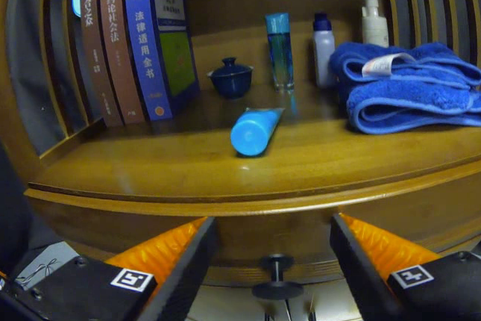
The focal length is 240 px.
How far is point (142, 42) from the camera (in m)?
0.287
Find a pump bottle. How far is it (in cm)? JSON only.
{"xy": [374, 19], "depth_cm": 32.8}
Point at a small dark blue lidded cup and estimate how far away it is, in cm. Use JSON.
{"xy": [232, 76], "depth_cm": 36.9}
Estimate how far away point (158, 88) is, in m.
0.317
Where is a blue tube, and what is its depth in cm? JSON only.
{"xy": [255, 131], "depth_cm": 19.5}
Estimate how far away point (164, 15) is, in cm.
31.4
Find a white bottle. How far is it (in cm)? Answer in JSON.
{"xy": [323, 50], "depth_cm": 35.0}
